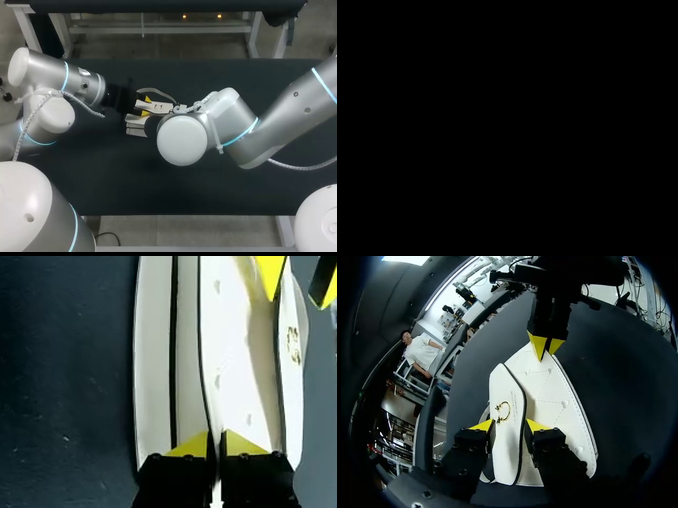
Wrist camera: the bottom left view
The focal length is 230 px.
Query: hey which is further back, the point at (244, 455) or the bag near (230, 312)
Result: The bag near (230, 312) is deeper.
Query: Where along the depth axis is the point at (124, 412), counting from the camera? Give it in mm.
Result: 140 millimetres or so.
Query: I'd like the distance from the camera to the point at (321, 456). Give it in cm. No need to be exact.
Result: Roughly 33 centimetres from the viewpoint.
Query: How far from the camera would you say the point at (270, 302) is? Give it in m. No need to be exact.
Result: Maybe 0.14 metres.
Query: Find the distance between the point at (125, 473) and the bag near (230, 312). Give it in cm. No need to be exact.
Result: Close to 12 centimetres.
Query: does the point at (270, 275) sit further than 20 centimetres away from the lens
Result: No.
